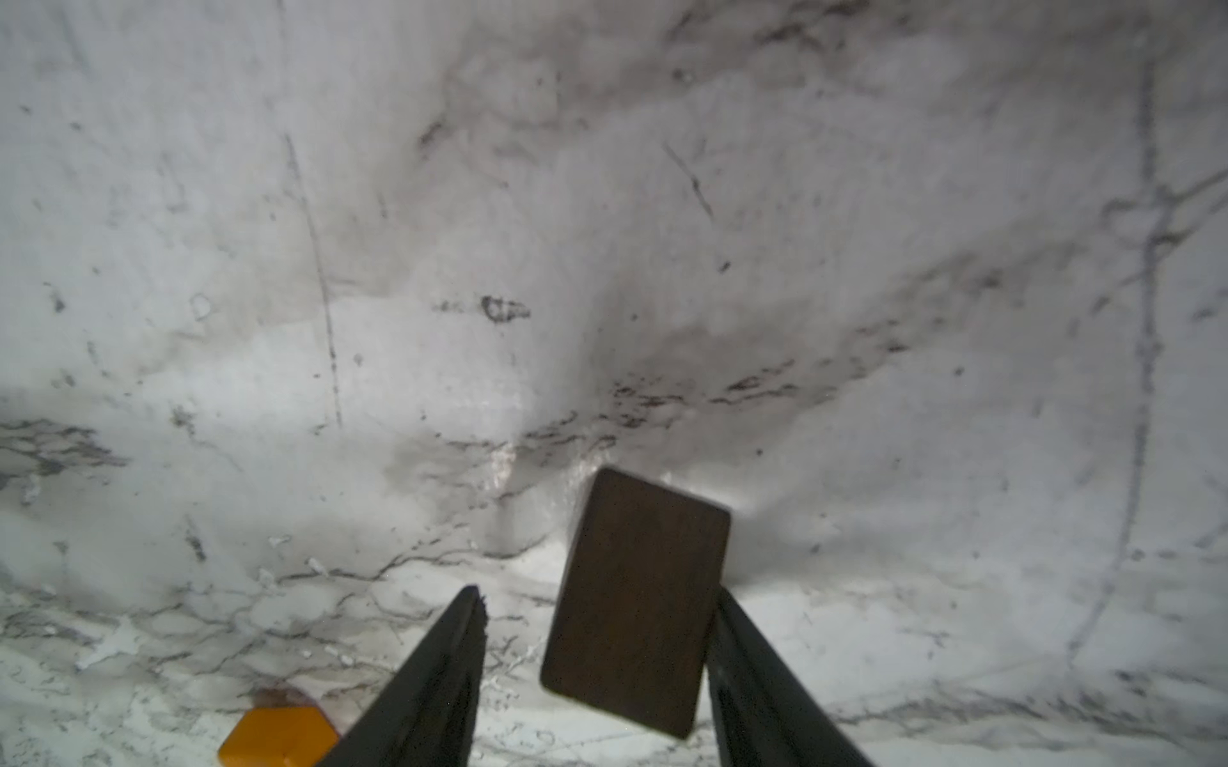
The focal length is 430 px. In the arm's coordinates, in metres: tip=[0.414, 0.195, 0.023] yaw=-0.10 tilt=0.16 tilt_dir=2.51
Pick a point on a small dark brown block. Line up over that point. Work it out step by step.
Small dark brown block: pixel (641, 581)
Spot straight below the gripper: (592, 613)
Offset right in the image ~ 0.011 m
Offset up in the image ~ 0.014 m
Image right, in the arm's axes = (cos(yaw), sin(yaw)) = (cos(-0.10), sin(-0.10)) = (0.995, -0.100)
Image up, in the arm's axes = (-sin(yaw), cos(yaw)) = (0.100, 0.995)
Move = offset right * image right + offset up * image up = 0.011 * (0.995, -0.100) + 0.014 * (0.100, 0.995) = (0.012, 0.013) m
Target = tip + move = (0.414, 0.195) + (0.012, 0.013) = (0.426, 0.208) m
Length of the move = sqrt(0.012**2 + 0.013**2) = 0.018 m
Already lined up (within 0.02 m)? 0.018 < 0.02, so yes
